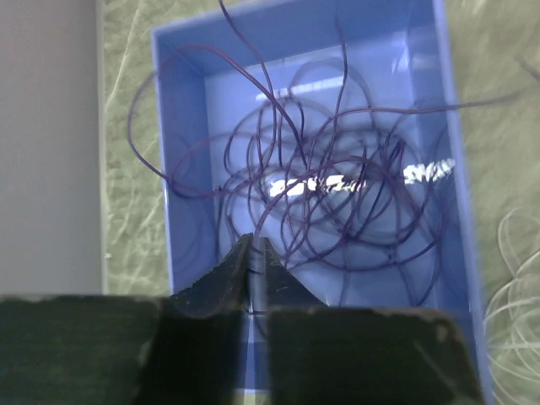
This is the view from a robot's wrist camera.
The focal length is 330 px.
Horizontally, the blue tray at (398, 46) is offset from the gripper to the right.
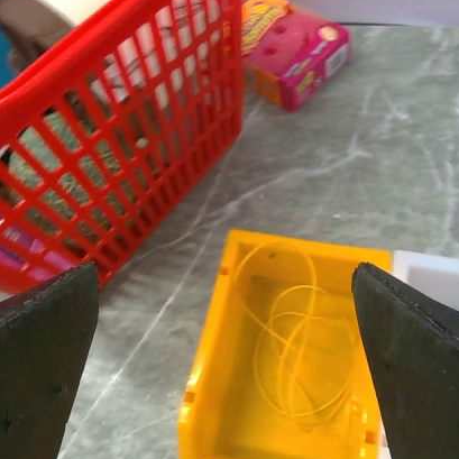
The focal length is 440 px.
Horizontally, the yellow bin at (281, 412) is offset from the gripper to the right.
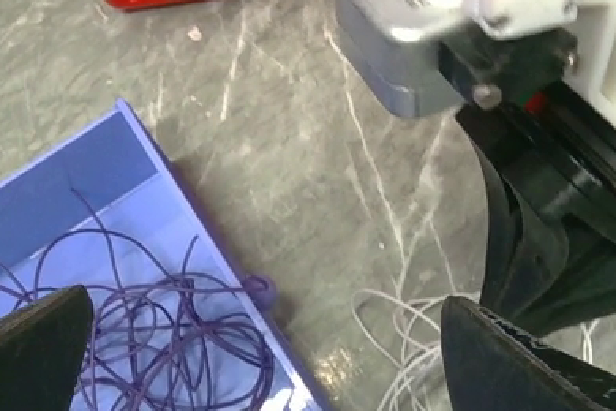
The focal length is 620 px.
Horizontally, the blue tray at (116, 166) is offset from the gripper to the left.
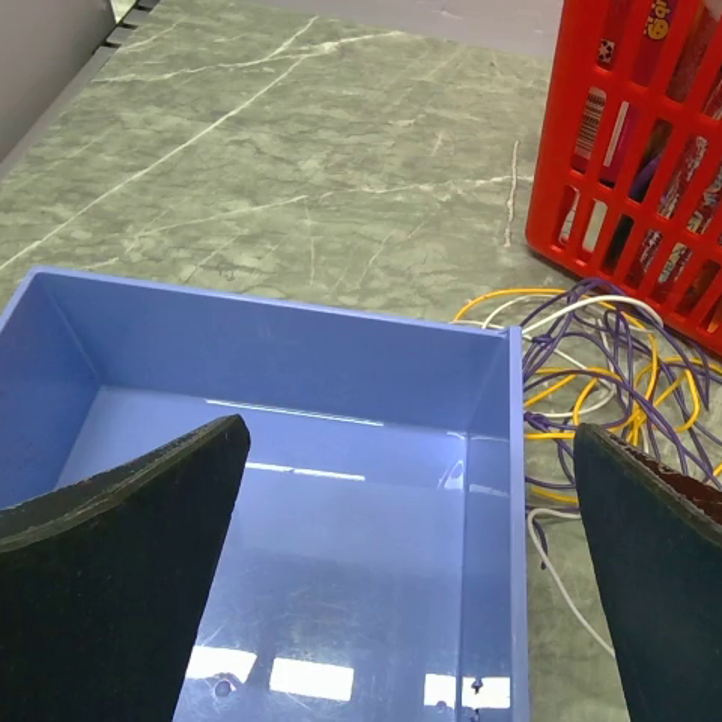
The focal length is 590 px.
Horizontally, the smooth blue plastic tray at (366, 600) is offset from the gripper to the left.
